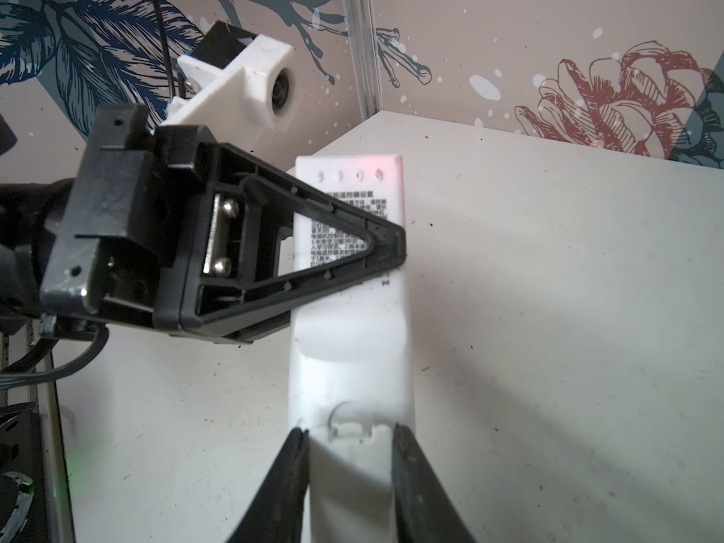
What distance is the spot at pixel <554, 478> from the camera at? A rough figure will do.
0.21 metres.
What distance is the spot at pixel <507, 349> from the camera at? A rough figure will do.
0.28 metres.
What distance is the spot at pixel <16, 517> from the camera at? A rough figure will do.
0.24 metres.
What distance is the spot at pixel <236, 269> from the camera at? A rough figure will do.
0.11 metres.
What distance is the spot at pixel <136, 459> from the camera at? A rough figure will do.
0.27 metres.
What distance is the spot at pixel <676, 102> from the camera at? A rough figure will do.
0.41 metres.
